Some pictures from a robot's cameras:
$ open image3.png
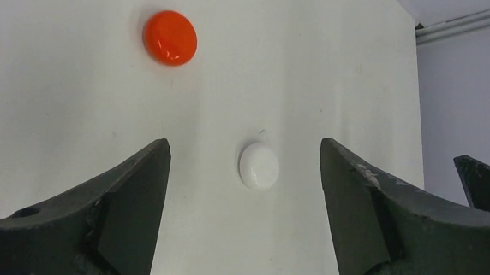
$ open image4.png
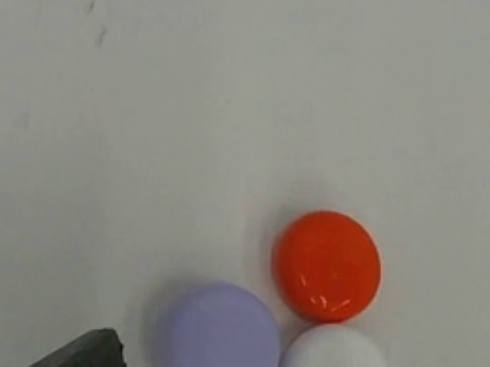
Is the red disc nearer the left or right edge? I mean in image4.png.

right

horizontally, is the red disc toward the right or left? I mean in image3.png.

left

